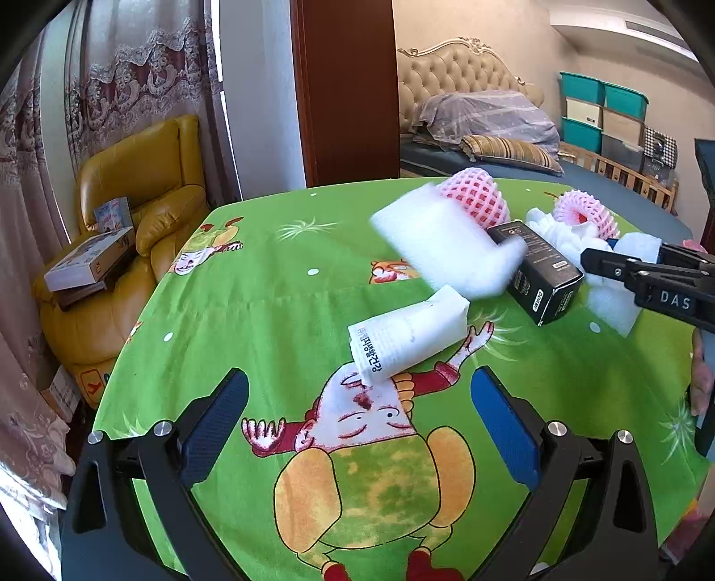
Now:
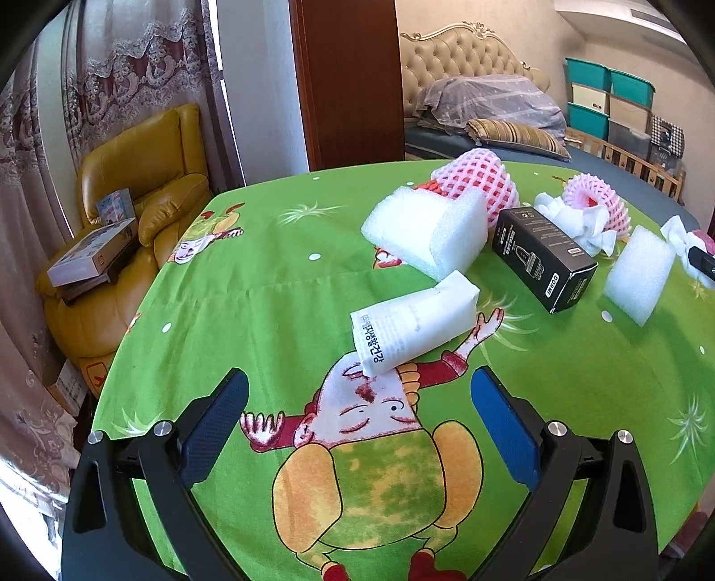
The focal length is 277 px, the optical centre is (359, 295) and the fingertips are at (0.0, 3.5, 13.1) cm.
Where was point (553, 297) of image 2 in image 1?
[539, 311]
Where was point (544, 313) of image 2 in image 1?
[532, 326]
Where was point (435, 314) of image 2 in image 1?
[428, 326]
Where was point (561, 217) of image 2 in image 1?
[551, 233]
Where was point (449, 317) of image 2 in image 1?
[441, 329]
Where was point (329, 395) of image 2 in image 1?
[328, 403]
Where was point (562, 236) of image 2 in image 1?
[549, 250]
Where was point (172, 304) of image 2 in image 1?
[173, 314]
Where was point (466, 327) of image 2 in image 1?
[458, 338]
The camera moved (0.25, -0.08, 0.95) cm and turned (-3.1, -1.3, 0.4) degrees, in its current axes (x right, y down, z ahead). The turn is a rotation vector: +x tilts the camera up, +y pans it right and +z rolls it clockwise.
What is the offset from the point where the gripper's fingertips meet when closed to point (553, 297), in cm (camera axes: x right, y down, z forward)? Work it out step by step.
Match in image 1: (539, 311)
Lens distortion: too large to triangulate
Depth ≈ 15.9 cm
Right of the camera ≈ 13.5 cm
Down from the camera ≈ 0.1 cm
Offset = (right, down, depth) - fingertips = (13.5, 0.1, 15.9) - (0.0, 3.5, 13.1) = (13.5, -3.4, 2.8) cm
Between the fingers? no
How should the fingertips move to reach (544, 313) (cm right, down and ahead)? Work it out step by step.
Match in image 1: (532, 326)
Lens distortion: too large to triangulate
Depth ≈ 16.7 cm
Right of the camera ≈ 13.3 cm
Down from the camera ≈ 1.3 cm
Offset = (right, down, depth) - fingertips = (13.3, 1.3, 16.7) - (0.0, 3.5, 13.1) = (13.3, -2.2, 3.6) cm
Between the fingers? no
